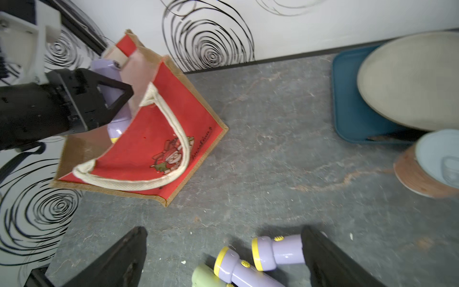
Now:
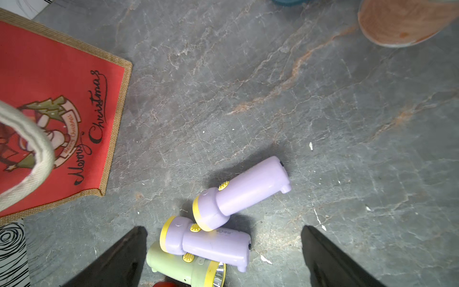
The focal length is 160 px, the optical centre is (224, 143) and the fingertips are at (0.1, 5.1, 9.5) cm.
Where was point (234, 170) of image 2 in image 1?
[285, 231]
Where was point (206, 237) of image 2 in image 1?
[254, 275]
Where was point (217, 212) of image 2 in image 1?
[272, 258]
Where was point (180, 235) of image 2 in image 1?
[233, 264]
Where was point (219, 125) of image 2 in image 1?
[281, 193]
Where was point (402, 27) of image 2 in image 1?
[422, 185]
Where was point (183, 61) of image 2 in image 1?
[266, 141]
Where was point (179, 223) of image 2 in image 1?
[234, 254]
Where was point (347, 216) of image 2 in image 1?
out of view
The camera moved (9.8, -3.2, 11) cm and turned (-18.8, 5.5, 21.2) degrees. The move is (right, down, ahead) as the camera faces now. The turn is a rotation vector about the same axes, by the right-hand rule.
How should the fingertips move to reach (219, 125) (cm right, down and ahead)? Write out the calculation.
Same point in image 1: (281, 193)
Lens distortion: small
Without the rotation = (281, 193) rotated by (18.8, -5.5, -21.2) degrees = (267, 120)
Shift in x = 267 - 219 = 48 px
Pixels from centre = 267 - 224 = 43 px
Depth = (focal length * move right - pixels from centre * move ahead) / shift = (160 * 9.8 - 43 * 11) / 48 = (1568 - 473) / 48 = 1095 / 48 = 22.8 cm
Right of the camera ~ -0.8 cm
Down from the camera ~ -2.3 cm
From the fingertips = (right, down, depth) - fingertips = (-0.8, -2.3, 22.8) - (0.1, 5.1, 9.5) = (-0.9, -7.4, 13.3) cm
Between the fingers? no
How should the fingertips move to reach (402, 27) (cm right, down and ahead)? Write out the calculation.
Same point in image 1: (422, 185)
Lens distortion: small, but non-square pixels can throw off triangulation
Depth by eye ~ 13.5 cm
Right of the camera ~ 15.1 cm
Down from the camera ~ -9.0 cm
From the fingertips = (right, down, depth) - fingertips = (15.1, -9.0, 13.5) - (0.1, 5.1, 9.5) = (15.0, -14.1, 4.0) cm
Between the fingers? no
